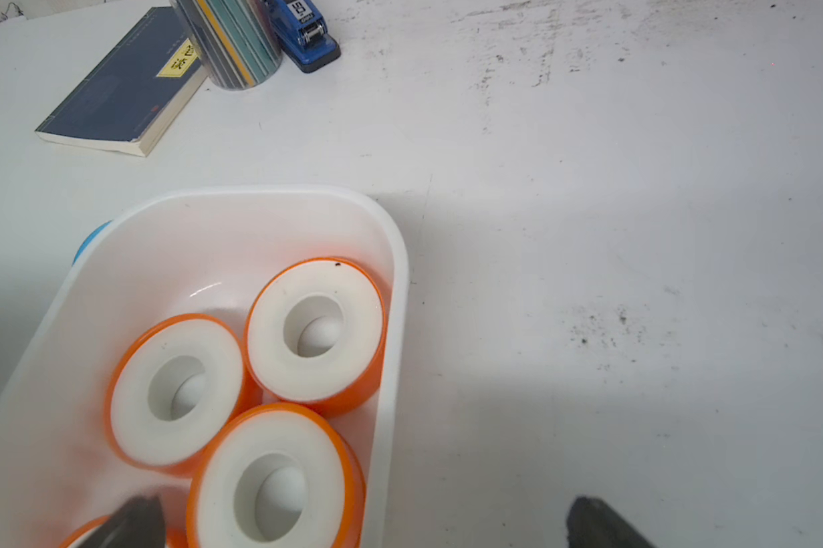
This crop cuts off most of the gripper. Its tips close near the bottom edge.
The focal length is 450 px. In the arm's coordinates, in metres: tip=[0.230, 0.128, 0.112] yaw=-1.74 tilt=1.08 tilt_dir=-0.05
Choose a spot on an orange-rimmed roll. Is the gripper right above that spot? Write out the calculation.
Orange-rimmed roll: at (277, 490)
Going straight down, the gripper lands at: (388, 543)
Error right in the picture ≈ -0.058 m
Error up in the picture ≈ 0.025 m
Picture right, in the arm's axes = (cos(yaw), sin(yaw)) = (cos(-1.74), sin(-1.74)) = (-0.168, -0.986)
Picture up, in the arm's axes = (-sin(yaw), cos(yaw)) = (0.986, -0.168)
Move = error right × picture right + error up × picture up = -0.058 × (-0.168, -0.986) + 0.025 × (0.986, -0.168) = (0.034, 0.053) m
Goal = tip + move = (0.230, 0.128) + (0.034, 0.053) = (0.264, 0.181) m
Length of the move = √(0.034² + 0.053²) = 0.063 m
Lined up (within 0.02 m)? 0.063 ≥ 0.02, so no
